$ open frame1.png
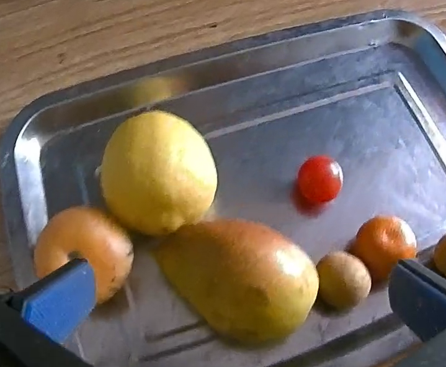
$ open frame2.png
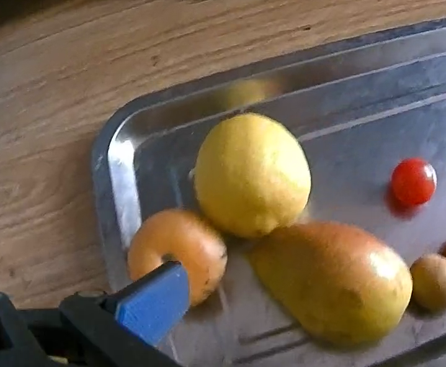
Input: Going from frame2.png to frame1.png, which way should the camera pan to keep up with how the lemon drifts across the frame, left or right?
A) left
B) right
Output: A
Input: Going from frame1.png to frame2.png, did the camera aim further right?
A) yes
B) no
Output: B
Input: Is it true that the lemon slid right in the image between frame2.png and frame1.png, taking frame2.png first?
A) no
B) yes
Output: A
